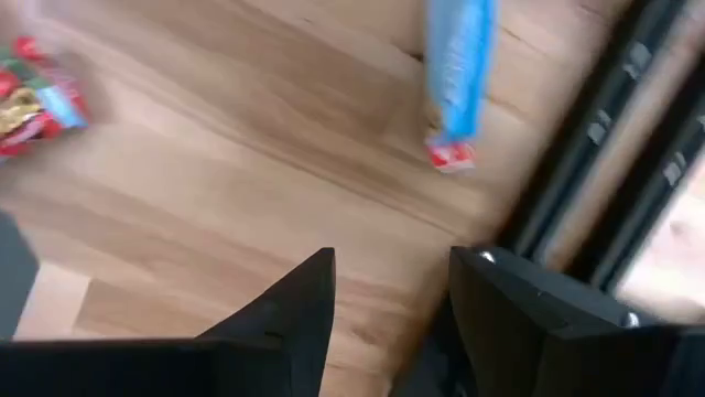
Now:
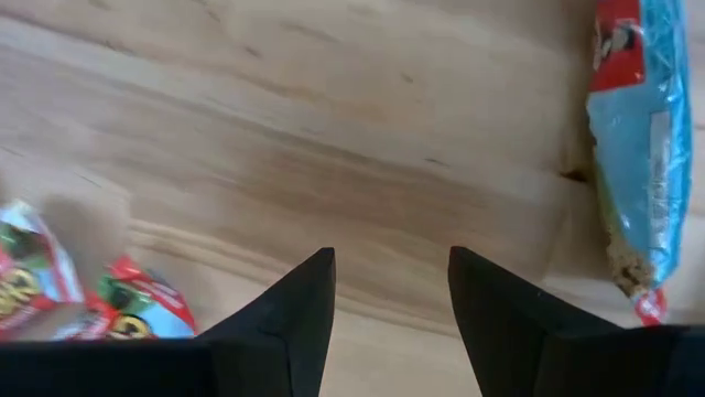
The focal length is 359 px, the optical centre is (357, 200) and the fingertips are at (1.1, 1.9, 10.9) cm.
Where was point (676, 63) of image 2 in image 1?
out of view
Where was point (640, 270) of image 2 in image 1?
[439, 121]
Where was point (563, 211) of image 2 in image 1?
[405, 83]
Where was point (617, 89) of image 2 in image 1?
out of view
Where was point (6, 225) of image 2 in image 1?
out of view
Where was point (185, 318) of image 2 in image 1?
[80, 105]
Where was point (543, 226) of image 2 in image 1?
[389, 93]
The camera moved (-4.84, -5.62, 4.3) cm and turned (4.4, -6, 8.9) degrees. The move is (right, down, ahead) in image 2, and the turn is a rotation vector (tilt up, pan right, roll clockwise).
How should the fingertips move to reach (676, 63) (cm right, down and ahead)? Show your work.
Match in image 1: out of view, so can't triangulate
Depth ≈ 11.3 cm
Right of the camera ≈ 10.2 cm
Down from the camera ≈ -4.4 cm
From the fingertips = (right, down, depth) − fingertips = (10.2, -4.4, 11.3) − (1.1, 1.9, 10.9) = (9.1, -6.3, 0.4) cm
Between the fingers? no
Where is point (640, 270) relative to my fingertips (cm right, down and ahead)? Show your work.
Match in image 1: (439, 121)
Lens distortion: small
With the camera's turn undone = (439, 121) rotated by (-4.4, 6, -8.9) degrees = (467, 133)
Parallax in x = 467 − 640 = -173 px
Pixels from centre = 467 − 357 = 110 px
Depth = (focal length × move right − pixels from centre × move ahead) ÷ parallax = (359 × (-4.84) − 110 × 4.3) ÷ (-173) = (-1737.56 − 473) ÷ (-173) = -2210.56 ÷ (-173) = 12.8 cm
Right of the camera ≈ 10.2 cm
Down from the camera ≈ 2.6 cm
From the fingertips = (right, down, depth) − fingertips = (10.2, 2.6, 12.8) − (1.1, 1.9, 10.9) = (9.1, 0.7, 1.9) cm
Between the fingers? no
